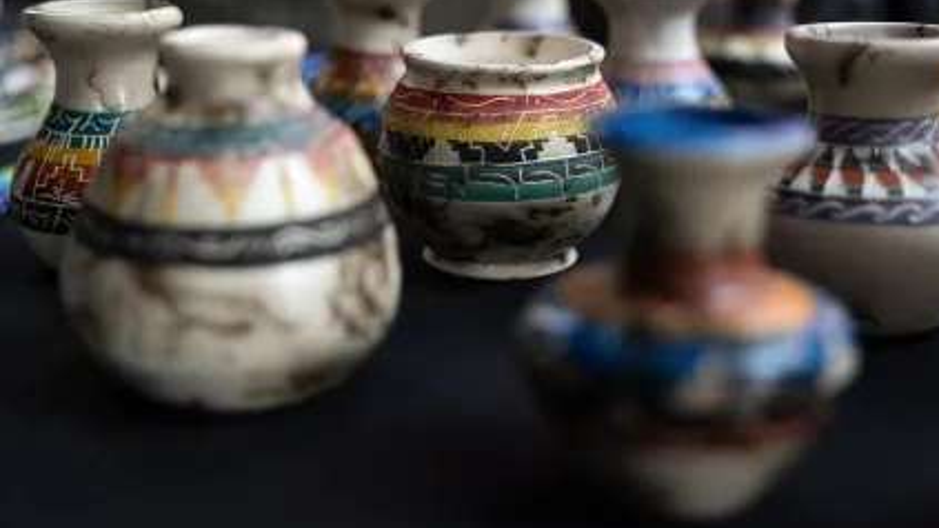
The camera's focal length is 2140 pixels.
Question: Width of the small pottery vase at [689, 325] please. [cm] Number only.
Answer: 8

